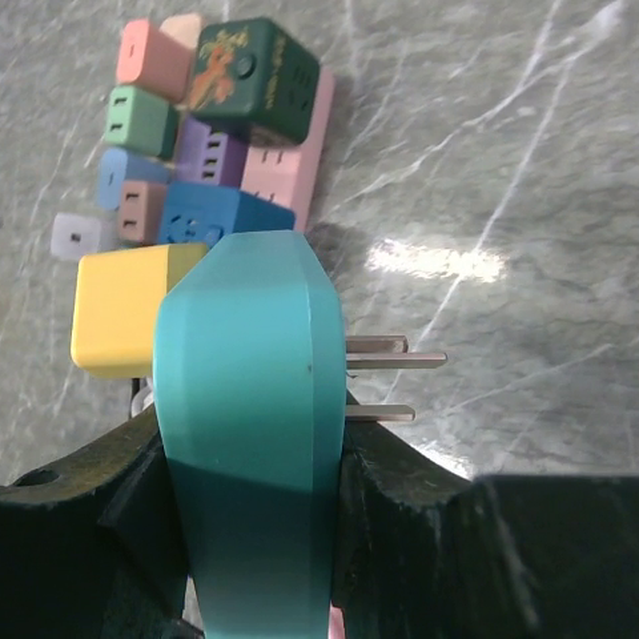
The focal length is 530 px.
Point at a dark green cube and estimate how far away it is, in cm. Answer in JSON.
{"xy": [253, 85], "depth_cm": 28.6}
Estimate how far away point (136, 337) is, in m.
0.16
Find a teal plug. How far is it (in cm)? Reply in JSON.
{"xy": [248, 353], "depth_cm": 8.2}
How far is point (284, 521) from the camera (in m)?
0.09
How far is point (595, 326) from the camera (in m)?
0.27
